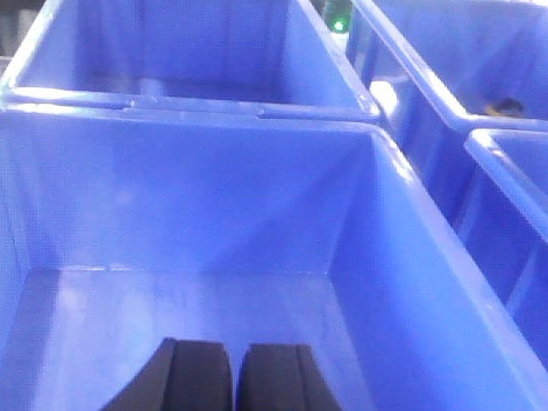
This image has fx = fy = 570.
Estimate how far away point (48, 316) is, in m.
0.514
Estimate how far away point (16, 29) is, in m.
1.540
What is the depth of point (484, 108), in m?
0.962
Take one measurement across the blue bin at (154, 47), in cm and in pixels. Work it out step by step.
Physical size ≈ 34.0 cm
Endpoints: (25, 41), (345, 58)
Size in the image = √((345 - 25)² + (58 - 41)²) = 320 px
